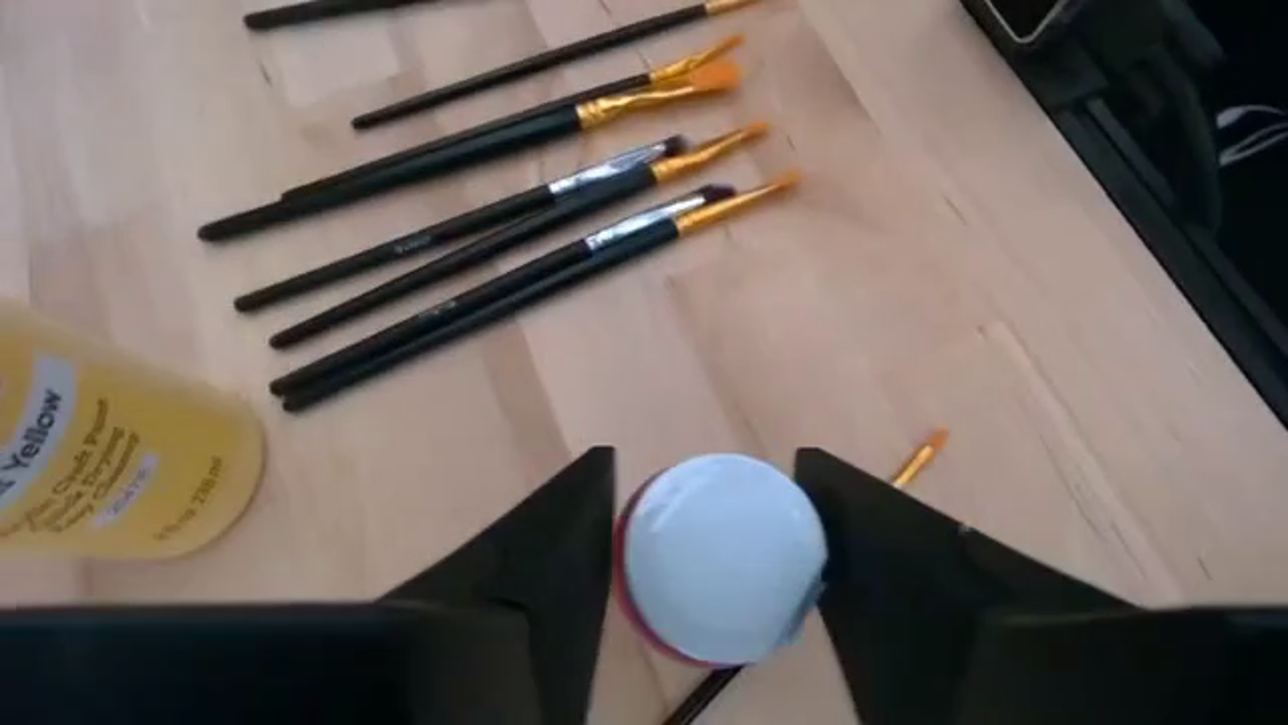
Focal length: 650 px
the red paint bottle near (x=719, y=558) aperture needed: 2.7 cm
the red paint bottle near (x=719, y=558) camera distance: 8.2 cm
